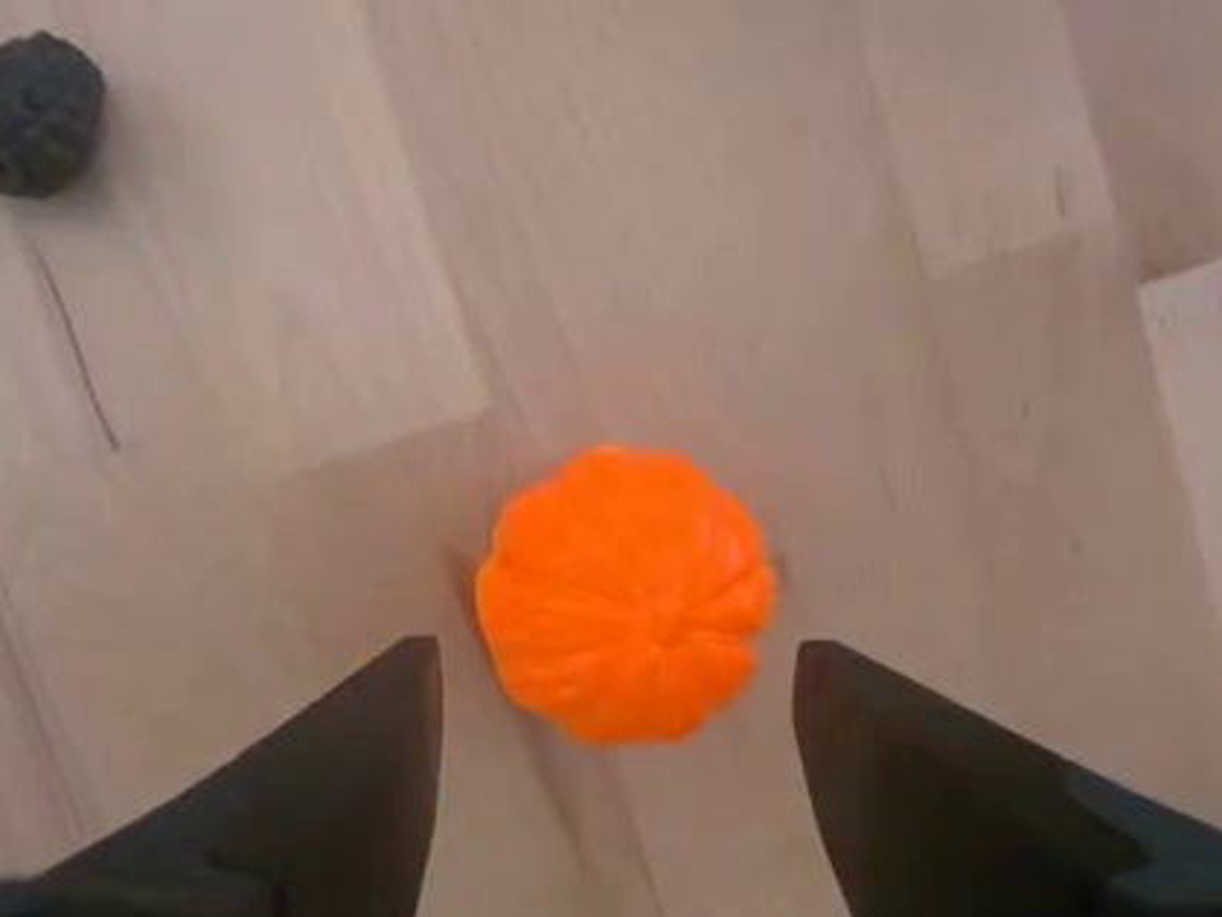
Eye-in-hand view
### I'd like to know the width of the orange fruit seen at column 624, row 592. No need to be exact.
It's about 49mm across.

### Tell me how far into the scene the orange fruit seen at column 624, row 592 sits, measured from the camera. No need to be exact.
I'd estimate 151mm.

